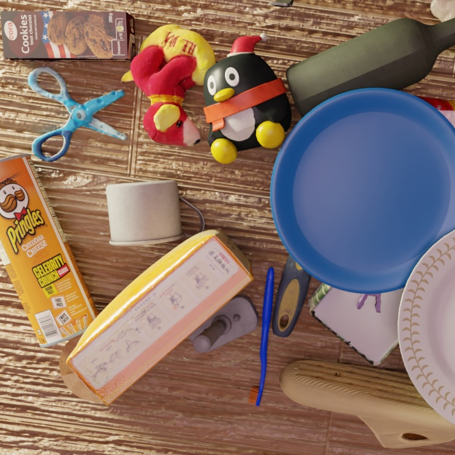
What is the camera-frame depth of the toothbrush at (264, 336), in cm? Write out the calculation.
Edge pixels: (273, 269), (255, 405)
True size across the view ≈ 17.3 cm
Size in pixels = √((273 - 255)² + (405 - 269)²) = 137 px
Focal length ≈ 580 px
Distance = focal length × true size / size in pixels = 580 × 17.3 / 137 = 73.2 cm
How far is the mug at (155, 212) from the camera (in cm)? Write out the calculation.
Edge pixels: (108, 219), (202, 213)
True size across the view ≈ 11.0 cm
Size in pixels = √((202 - 108)² + (219 - 213)²) = 94 px
Distance = focal length × true size / size in pixels = 580 × 11.0 / 94 = 67.9 cm
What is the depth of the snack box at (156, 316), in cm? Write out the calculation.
Edge pixels: (69, 387), (235, 245)
True size across the view ≈ 24.3 cm
Size in pixels = √((235 - 69)² + (387 - 245)²) = 218 px
Distance = focal length × true size / size in pixels = 580 × 24.3 / 218 = 64.7 cm
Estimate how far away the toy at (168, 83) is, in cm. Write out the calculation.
Edge pixels: (168, 24), (168, 145)
True size across the view ≈ 13.7 cm
Size in pixels = 145 - 24 = 121 px
Distance = focal length × true size / size in pixels = 580 × 13.7 / 121 = 65.7 cm
